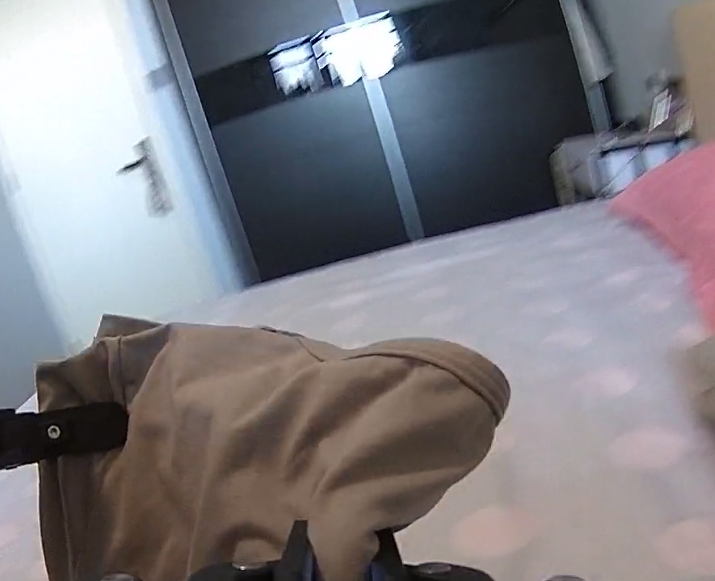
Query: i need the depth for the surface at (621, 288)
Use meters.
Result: 0.93 m
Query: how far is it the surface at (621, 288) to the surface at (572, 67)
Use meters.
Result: 1.72 m
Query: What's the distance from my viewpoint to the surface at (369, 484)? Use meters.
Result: 0.13 m
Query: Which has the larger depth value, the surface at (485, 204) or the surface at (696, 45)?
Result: The surface at (485, 204)
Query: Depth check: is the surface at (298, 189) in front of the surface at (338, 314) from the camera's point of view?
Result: No
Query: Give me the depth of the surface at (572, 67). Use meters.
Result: 2.30 m
